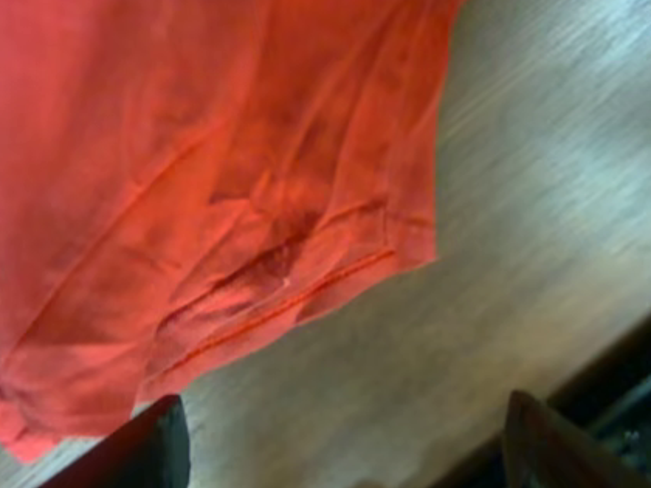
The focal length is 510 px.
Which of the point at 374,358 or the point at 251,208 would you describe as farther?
the point at 374,358

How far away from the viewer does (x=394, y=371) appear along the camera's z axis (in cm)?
22.4

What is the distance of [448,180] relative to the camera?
19.8 centimetres

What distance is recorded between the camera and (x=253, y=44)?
14.4 cm

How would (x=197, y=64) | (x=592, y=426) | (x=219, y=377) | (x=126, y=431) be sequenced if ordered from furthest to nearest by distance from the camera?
(x=592, y=426), (x=219, y=377), (x=197, y=64), (x=126, y=431)

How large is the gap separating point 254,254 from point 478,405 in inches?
5.30

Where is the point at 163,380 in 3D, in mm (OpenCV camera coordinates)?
(-63, 53, 199)

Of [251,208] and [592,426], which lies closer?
[251,208]

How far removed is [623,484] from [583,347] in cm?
20.3

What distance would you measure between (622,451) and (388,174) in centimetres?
18.9

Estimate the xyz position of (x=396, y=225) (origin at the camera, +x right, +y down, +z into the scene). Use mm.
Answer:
(28, -7, 198)

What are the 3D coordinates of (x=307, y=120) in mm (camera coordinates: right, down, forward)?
(-6, -44, 178)

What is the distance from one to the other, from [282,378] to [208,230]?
7.6 cm

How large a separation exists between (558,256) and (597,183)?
0.04m

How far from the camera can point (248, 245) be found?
0.19 metres

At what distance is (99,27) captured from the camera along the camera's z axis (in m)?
0.15

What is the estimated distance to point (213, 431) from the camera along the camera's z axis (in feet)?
0.71

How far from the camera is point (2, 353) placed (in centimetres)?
14.7

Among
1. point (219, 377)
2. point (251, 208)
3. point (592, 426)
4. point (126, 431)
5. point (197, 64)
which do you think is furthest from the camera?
point (592, 426)

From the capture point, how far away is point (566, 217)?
0.701 feet

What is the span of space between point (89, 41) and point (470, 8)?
0.13m

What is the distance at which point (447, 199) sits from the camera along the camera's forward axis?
0.20 metres

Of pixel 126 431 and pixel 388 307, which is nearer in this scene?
pixel 126 431
